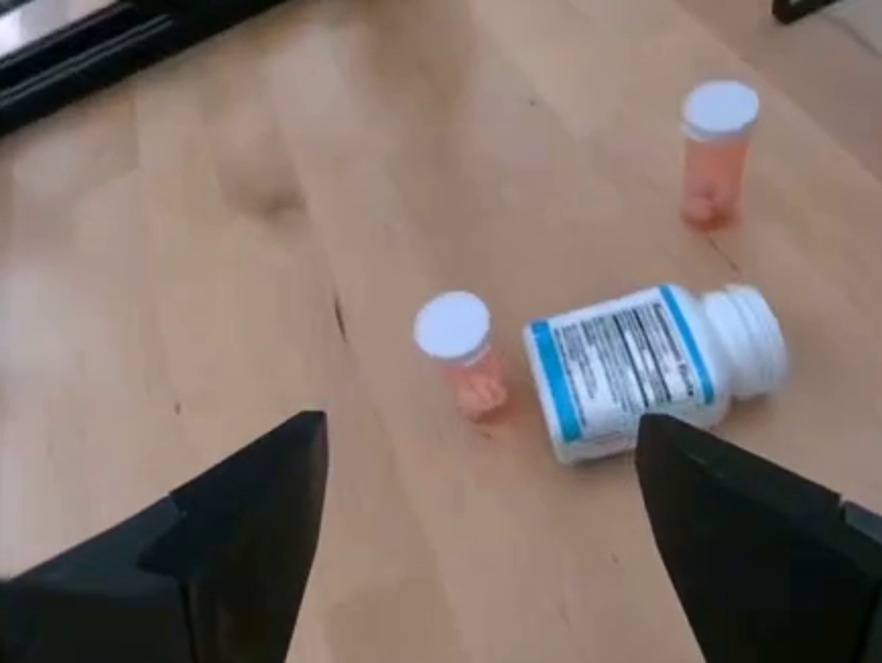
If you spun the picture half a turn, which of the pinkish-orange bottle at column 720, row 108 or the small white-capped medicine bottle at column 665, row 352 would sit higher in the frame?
the small white-capped medicine bottle
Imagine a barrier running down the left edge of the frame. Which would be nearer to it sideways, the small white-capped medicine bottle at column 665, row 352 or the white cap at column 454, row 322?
the white cap
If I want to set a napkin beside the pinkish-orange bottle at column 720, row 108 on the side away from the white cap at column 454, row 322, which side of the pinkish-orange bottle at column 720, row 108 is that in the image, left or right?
right
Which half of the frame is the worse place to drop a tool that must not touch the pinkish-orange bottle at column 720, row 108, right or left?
right
